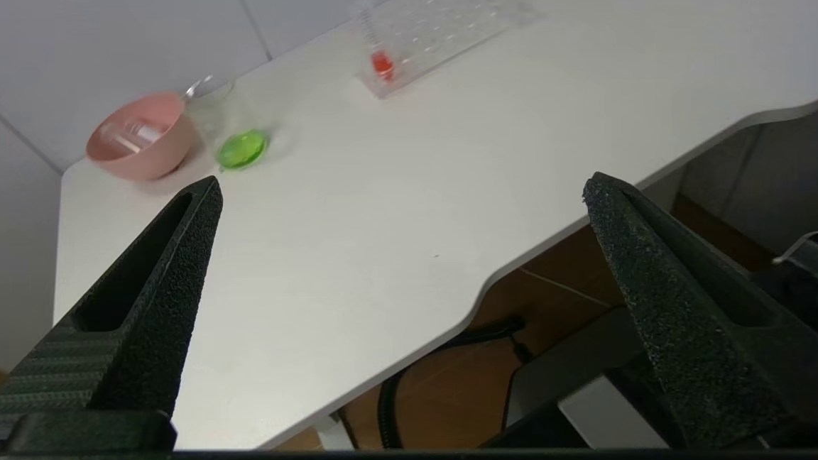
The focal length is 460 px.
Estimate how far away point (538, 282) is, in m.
1.21
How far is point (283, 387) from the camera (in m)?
0.41
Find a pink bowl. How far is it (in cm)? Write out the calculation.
Position in the image: (143, 166)
Edge pixels: (93, 162), (189, 120)
Size in pixels = sqrt((189 - 93)**2 + (162 - 120)**2) = 105 px
True size ~ 13.5 cm
Depth = focal length * true size / size in pixels = 460 * 13.5 / 105 = 59.1 cm
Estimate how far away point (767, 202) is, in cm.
103.0
